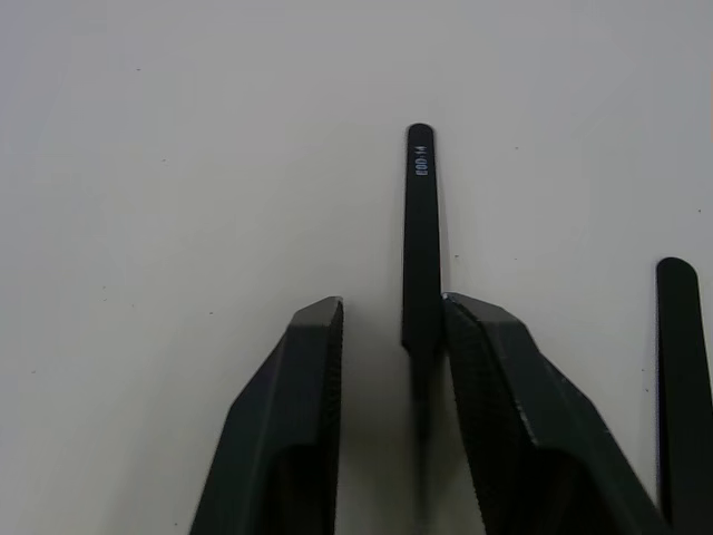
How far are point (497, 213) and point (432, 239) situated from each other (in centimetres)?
2.0

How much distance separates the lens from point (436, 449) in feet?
0.286

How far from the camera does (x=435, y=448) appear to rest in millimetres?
87

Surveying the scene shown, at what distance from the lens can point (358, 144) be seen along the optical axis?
12.5 centimetres

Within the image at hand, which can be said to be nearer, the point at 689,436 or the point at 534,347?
the point at 534,347

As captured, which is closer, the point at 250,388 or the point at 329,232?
the point at 250,388

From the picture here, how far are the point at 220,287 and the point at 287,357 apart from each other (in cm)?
4.4

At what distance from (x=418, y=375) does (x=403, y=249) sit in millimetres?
32

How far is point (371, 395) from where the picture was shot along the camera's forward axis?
9.3 cm

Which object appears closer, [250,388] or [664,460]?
[250,388]

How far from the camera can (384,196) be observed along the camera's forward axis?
0.118 m

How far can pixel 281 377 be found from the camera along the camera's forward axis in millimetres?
65

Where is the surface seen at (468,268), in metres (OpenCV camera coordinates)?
(0.027, 0.001, 0.109)

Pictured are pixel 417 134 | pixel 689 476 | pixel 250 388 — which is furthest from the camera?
pixel 417 134

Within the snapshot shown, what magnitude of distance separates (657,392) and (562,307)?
0.088ft

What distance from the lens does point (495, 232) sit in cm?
11.4

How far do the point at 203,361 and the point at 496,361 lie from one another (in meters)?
0.063

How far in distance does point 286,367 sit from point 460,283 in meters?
0.055

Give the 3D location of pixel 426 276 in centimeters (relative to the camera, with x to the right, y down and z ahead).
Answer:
(1.6, 0.3, 10.6)

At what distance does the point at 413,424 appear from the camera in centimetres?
9.0

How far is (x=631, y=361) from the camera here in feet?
0.324

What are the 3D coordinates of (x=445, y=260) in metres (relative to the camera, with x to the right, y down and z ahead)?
(0.022, -0.001, 0.110)

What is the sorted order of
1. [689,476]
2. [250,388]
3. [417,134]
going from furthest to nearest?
[417,134] > [689,476] > [250,388]
